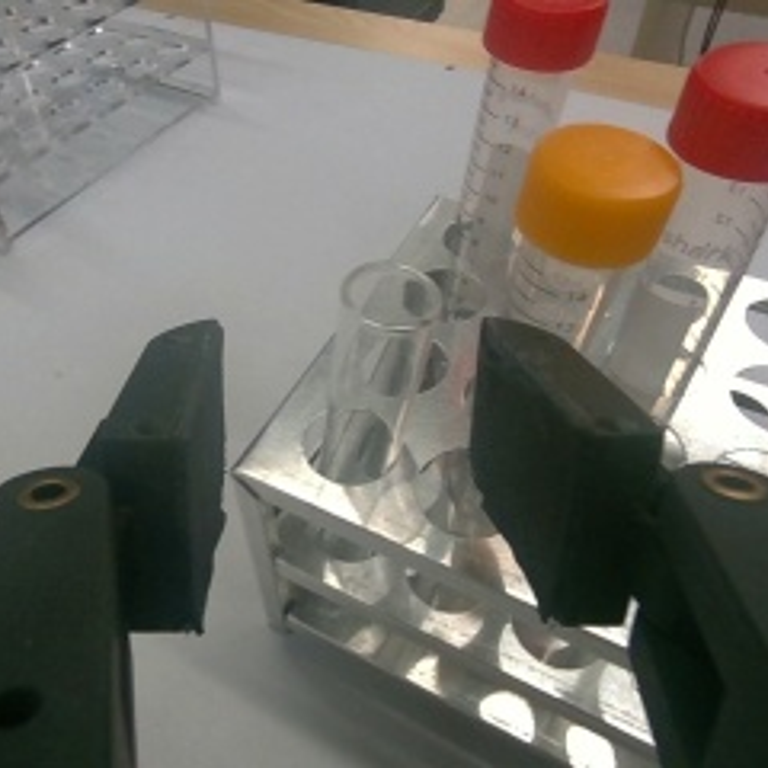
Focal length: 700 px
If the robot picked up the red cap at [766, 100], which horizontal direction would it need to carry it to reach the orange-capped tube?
left
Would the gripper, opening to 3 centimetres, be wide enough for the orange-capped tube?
yes
